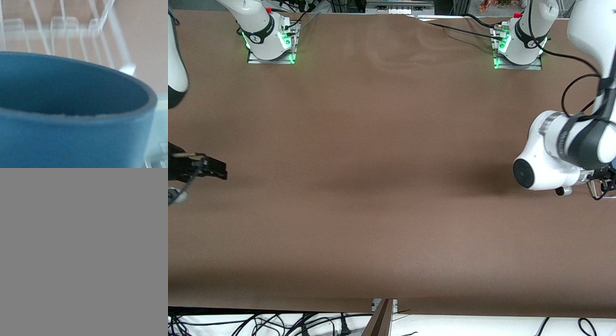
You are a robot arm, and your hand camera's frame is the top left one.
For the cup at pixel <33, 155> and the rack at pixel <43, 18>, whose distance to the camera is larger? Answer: rack
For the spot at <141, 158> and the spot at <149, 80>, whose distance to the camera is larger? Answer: spot at <149, 80>
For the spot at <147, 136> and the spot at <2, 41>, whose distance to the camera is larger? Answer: spot at <2, 41>
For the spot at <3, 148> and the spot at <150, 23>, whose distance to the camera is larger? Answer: spot at <150, 23>
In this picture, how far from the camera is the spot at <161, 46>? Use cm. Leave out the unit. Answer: 68.6
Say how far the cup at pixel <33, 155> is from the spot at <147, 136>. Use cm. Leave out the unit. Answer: 4.0
